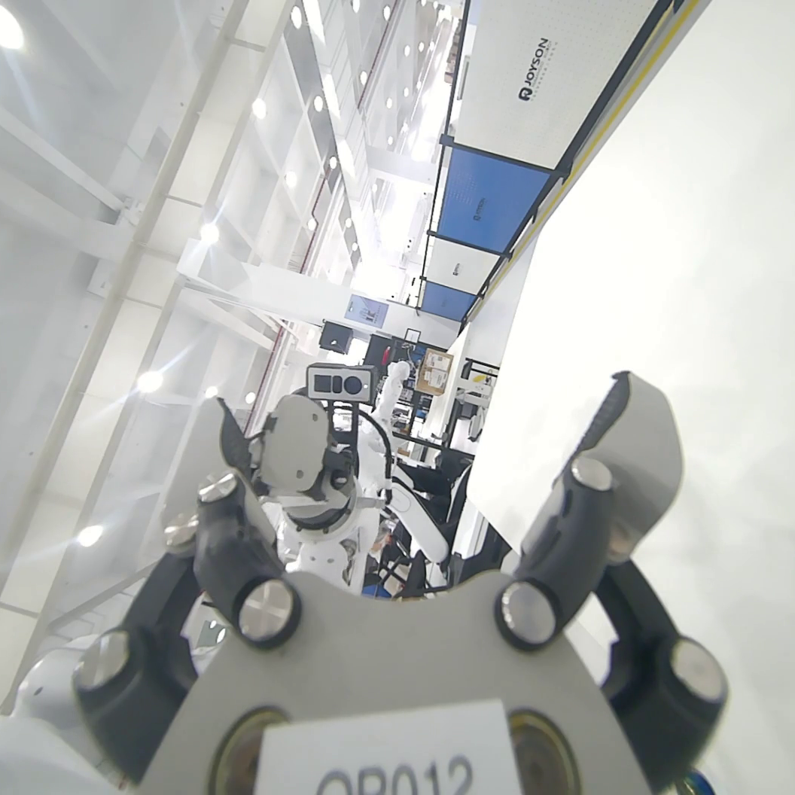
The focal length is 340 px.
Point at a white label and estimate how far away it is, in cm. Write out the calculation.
Location: (455, 749)
Opposite edges: (261, 747), (511, 747)
Span in pixels = 511 - 261 = 250 px
True span ≈ 3.4 cm
Depth = focal length · true span / span in pixels = 340 · 3.4 / 250 = 4.6 cm
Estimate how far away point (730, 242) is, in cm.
21.7
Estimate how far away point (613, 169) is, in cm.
41.4
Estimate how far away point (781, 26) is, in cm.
21.7
